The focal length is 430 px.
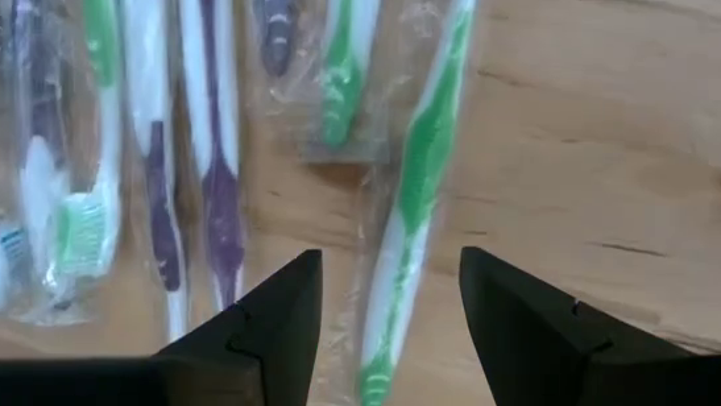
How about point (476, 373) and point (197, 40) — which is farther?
point (476, 373)

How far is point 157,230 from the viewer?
0.146m

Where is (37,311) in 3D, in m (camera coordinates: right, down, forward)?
(-0.131, 0.044, 0.172)

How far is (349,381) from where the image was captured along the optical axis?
0.156 meters

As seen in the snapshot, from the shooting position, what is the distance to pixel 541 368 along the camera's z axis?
7.0 centimetres

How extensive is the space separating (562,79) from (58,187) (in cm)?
15.7

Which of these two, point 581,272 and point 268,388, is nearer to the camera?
point 268,388

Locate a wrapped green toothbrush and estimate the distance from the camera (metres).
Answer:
[409,203], 0.120 metres

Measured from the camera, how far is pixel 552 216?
119mm

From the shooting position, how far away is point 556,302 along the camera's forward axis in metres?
0.074

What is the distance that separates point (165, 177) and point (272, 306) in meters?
0.083

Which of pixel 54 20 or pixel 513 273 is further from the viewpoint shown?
pixel 54 20

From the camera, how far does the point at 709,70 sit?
0.099m

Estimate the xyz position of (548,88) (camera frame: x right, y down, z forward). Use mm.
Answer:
(48, -29, 107)

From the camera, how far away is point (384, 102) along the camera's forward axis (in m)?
0.117

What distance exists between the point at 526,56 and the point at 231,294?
4.57 inches

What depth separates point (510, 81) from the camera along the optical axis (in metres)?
0.108

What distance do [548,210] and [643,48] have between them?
0.149 ft
